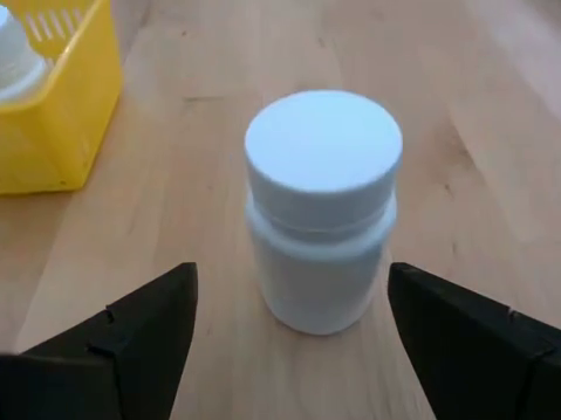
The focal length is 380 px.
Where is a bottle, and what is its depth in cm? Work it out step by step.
Pixel: (325, 135)
Endpoints: (246, 212), (396, 212)
Apparent size = 396 - 246 = 150 px
Actual size ≈ 3.8 cm
Distance = focal length · actual size / apparent size = 380 · 3.8 / 150 = 9.6 cm
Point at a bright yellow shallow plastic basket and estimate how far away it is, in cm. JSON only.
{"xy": [16, 146], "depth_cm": 15.1}
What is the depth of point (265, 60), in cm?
24.4
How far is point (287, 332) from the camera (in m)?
0.131
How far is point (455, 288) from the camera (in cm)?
8.6
